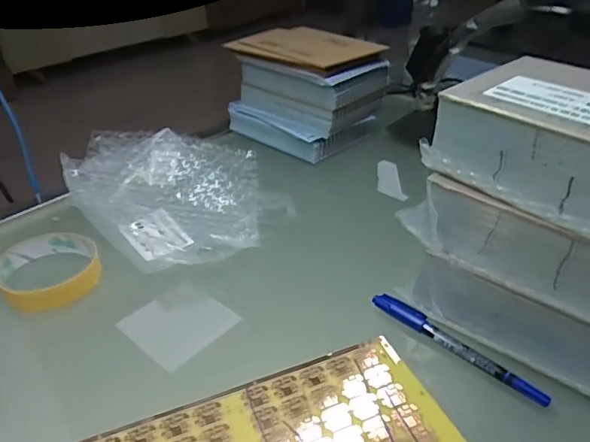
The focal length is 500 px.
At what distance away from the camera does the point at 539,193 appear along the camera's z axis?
0.303 m

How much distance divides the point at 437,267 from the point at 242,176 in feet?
0.790

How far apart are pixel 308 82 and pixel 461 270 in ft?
1.014

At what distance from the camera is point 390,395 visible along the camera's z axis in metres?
0.330

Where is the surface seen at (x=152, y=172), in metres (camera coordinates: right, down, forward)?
(-0.144, -0.049, 0.509)

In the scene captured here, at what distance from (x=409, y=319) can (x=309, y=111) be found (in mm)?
304

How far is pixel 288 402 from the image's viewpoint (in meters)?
0.327

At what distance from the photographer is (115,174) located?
0.502m

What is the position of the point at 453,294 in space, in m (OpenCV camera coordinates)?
(0.118, 0.055, 0.374)

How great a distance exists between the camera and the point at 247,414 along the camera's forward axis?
31.8 cm

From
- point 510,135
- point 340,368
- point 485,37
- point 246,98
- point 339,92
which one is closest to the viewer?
point 510,135

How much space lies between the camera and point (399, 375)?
344mm

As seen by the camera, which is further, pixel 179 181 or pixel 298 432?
pixel 179 181

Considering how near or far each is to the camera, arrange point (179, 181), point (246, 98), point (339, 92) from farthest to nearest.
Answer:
point (246, 98)
point (339, 92)
point (179, 181)

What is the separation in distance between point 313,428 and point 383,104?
0.463 m

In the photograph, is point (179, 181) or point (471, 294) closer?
point (471, 294)

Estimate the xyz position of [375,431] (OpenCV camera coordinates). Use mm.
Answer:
(49, 130, 310)

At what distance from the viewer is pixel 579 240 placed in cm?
29.7

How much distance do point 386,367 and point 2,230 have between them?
378mm

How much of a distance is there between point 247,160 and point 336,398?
0.297m

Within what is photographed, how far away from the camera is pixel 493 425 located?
40.3 centimetres

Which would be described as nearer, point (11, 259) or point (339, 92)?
point (11, 259)

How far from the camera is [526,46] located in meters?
1.017
